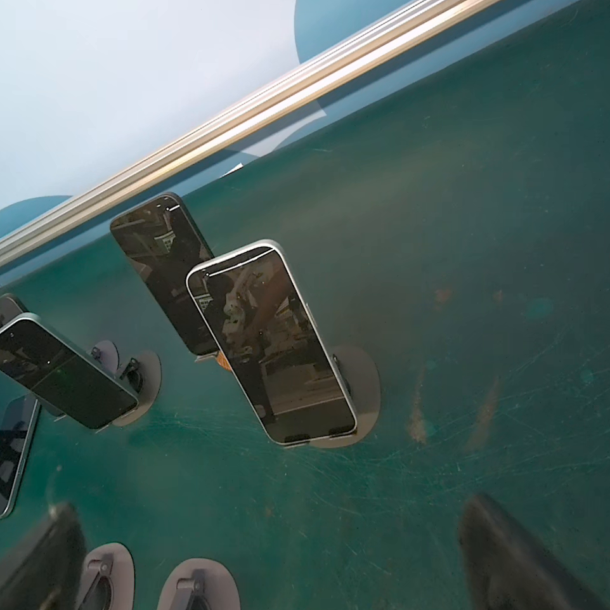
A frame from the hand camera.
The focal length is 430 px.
Name the side of the dark phone seen at x=160, y=238 where the white-rimmed phone seen at x=253, y=307 is, left or right.
=> Right
To drag the dark phone seen at x=160, y=238 away from the white-rimmed phone seen at x=253, y=307, should I pull it leftward in the picture?
=> Yes
